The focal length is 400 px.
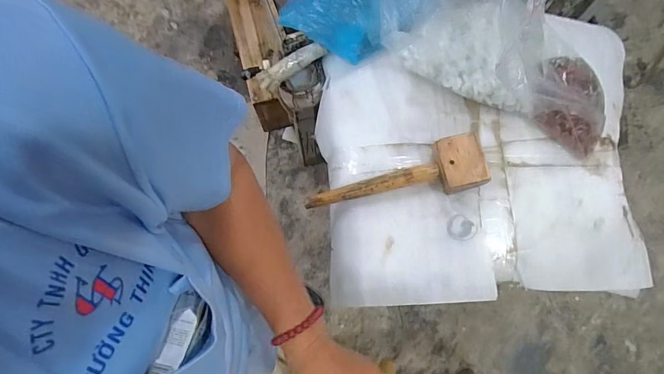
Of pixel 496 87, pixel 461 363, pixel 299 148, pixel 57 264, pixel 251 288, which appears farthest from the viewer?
pixel 299 148

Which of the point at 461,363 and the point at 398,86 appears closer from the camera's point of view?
the point at 398,86

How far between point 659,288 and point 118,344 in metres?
1.612

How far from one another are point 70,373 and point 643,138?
1.758 meters

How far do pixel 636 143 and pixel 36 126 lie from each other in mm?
1742

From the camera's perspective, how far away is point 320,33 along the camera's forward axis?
25.10 inches

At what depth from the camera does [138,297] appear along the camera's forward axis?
0.758 ft

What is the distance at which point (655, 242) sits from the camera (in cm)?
132.1

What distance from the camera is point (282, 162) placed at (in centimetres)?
137.9

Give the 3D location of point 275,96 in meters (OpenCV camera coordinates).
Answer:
(-0.143, -0.230, 1.014)

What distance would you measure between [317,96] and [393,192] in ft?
0.812

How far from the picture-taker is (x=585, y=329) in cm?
126.2

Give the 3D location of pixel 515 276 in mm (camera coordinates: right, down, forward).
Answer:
(288, 141, 630)

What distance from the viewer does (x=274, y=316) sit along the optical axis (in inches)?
15.90

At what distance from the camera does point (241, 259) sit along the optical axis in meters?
0.394

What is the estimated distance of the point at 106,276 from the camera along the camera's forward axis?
0.682ft

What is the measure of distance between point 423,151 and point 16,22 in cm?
55.9

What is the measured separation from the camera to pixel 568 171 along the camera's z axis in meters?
0.636

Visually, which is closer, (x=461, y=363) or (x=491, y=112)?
(x=491, y=112)

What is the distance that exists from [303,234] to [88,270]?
1146 mm

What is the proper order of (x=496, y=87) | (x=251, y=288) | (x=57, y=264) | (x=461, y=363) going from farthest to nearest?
1. (x=461, y=363)
2. (x=496, y=87)
3. (x=251, y=288)
4. (x=57, y=264)

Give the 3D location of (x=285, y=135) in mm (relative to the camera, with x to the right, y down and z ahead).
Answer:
(-161, -179, 1400)

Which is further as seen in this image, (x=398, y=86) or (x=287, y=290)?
(x=398, y=86)
